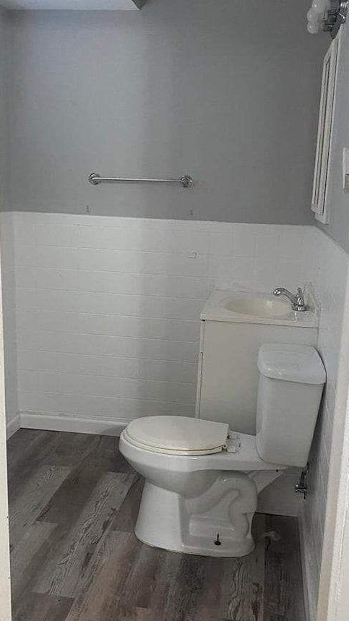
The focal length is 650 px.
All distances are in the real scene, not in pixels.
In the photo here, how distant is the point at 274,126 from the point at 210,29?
54 cm

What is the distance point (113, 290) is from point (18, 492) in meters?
1.10

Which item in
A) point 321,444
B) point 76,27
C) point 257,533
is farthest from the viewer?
point 76,27

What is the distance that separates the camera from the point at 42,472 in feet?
9.95

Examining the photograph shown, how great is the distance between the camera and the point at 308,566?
2.20 m

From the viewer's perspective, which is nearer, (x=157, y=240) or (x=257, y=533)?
(x=257, y=533)

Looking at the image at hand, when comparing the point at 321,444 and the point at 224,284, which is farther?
the point at 224,284

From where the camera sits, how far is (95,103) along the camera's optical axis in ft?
10.6

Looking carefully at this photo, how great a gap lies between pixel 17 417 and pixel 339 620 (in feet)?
8.47

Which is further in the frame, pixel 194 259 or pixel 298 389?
pixel 194 259

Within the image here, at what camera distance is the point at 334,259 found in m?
2.17

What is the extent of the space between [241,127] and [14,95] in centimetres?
114

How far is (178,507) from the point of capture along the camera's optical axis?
241 cm

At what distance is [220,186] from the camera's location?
3.20 m

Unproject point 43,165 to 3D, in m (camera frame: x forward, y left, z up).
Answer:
(3.32, 0.66, 0.73)

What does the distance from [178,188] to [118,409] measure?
1.20 meters

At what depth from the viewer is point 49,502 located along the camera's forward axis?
2.76 metres

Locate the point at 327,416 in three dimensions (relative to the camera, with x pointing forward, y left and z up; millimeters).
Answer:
(2109, -495, -341)

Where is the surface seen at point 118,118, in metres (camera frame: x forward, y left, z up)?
(3.21, 0.27, 0.94)

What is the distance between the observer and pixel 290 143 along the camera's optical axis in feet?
10.2

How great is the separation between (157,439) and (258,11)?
6.57 feet

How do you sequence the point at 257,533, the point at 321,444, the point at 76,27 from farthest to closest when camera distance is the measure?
the point at 76,27, the point at 257,533, the point at 321,444

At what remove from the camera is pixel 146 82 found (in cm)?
316
